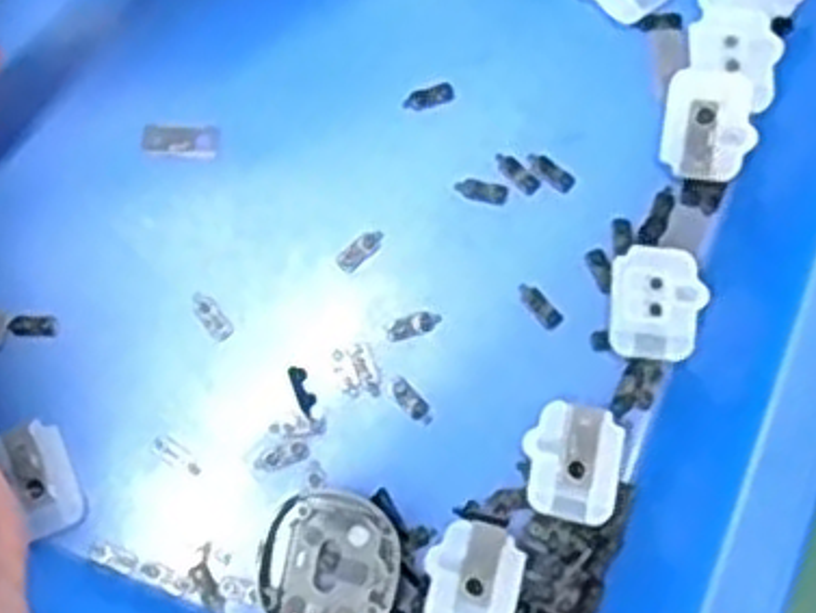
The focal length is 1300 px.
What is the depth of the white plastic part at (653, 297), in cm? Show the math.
Edge pixels: (658, 246), (658, 360)
Real span ≈ 2.2 cm
Span in the image = 360 − 246 = 114 px
Depth = focal length × real span ÷ span in the image = 1300 × 2.2 ÷ 114 = 25.1 cm
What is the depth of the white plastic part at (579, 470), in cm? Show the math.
Edge pixels: (573, 403), (573, 523)
Real span ≈ 2.3 cm
Span in the image = 523 − 403 = 120 px
Depth = focal length × real span ÷ span in the image = 1300 × 2.3 ÷ 120 = 24.9 cm
